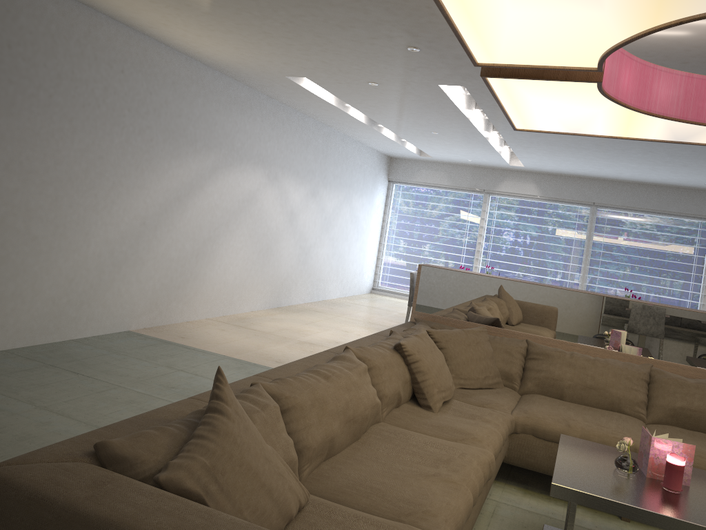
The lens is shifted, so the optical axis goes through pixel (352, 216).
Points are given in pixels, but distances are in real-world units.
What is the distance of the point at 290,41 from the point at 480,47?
8.85 ft

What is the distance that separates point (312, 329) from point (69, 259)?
2825 millimetres

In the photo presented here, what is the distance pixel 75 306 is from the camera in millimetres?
4736

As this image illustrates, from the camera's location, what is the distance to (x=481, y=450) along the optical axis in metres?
2.46

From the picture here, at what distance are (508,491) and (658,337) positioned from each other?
4.43ft

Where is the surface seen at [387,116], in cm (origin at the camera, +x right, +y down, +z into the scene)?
(40, -117, 712)

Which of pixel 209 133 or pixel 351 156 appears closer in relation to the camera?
pixel 209 133

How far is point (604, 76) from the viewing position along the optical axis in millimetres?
2443

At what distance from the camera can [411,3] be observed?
3.45 m

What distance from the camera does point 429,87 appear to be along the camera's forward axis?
537 cm

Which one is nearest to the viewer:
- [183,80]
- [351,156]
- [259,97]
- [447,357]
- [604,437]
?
[604,437]

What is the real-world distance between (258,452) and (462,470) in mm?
985

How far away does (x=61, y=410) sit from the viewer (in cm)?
326

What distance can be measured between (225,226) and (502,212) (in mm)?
5541

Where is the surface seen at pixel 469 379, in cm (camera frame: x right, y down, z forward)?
(65, 91, 340)

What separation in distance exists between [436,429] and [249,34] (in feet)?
10.5

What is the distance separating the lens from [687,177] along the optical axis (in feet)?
27.3

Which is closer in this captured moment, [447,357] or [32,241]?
[447,357]

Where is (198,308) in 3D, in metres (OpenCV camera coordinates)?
(-1.58, 0.93, 6.25)

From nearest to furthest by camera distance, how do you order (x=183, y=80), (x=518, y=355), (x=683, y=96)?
(x=683, y=96)
(x=518, y=355)
(x=183, y=80)

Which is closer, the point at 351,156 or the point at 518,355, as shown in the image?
the point at 518,355

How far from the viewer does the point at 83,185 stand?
4645mm

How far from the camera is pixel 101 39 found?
4.62m
